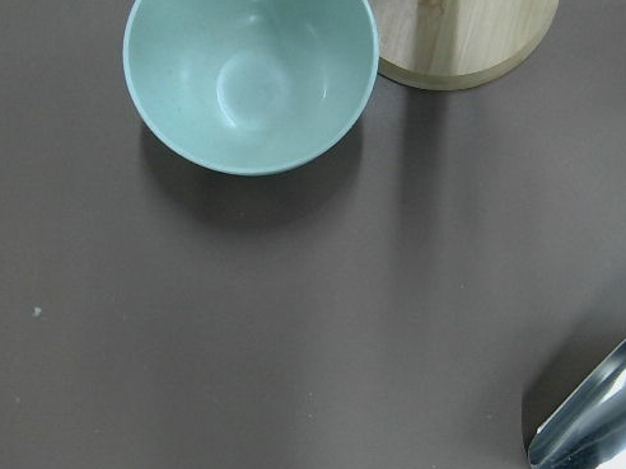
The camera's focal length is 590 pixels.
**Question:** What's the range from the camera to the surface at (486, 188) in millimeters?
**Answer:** 358

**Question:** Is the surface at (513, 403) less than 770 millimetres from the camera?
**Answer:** Yes.

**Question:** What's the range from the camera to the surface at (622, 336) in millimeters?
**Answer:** 345

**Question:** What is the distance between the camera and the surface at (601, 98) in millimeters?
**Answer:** 364

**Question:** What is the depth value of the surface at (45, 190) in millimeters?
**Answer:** 363

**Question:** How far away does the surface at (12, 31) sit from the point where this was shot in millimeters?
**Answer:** 377

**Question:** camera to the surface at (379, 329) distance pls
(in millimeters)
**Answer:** 348

